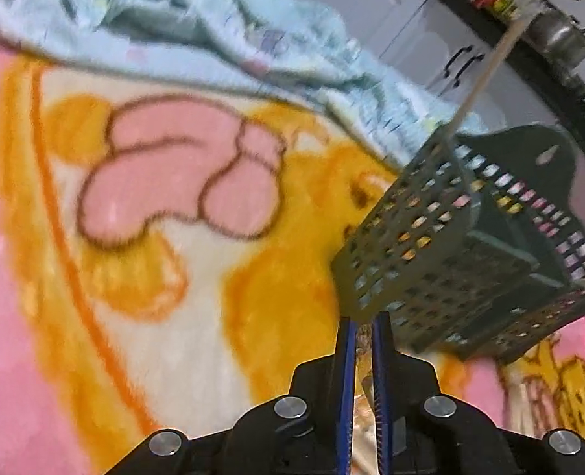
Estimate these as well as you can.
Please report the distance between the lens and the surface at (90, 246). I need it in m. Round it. 0.19 metres
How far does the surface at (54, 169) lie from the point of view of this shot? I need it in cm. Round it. 21 centimetres
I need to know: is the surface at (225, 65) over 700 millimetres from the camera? Nope
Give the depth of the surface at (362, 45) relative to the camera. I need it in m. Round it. 1.36 metres
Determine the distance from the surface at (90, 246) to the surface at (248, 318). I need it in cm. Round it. 10 centimetres
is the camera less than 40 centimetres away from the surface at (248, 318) Yep
